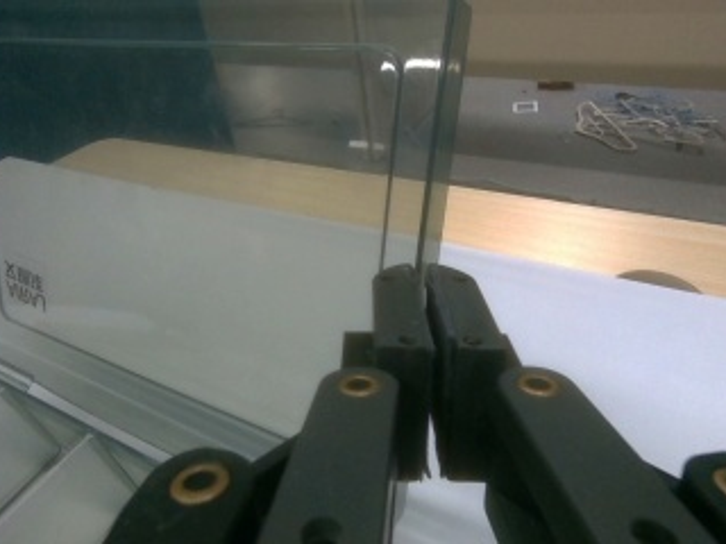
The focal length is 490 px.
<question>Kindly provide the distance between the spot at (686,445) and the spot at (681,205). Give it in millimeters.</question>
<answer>I get 1491 millimeters.</answer>
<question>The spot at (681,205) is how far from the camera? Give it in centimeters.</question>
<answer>Its depth is about 140.0 centimeters.</answer>
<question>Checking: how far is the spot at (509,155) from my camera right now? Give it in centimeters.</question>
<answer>Somewhere near 175.4 centimeters.</answer>
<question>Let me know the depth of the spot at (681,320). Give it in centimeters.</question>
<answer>Looks like 21.8 centimeters.</answer>
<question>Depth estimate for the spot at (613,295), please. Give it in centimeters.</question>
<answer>23.5 centimeters.</answer>
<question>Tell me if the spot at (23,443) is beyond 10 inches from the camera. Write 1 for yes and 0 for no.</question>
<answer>0</answer>
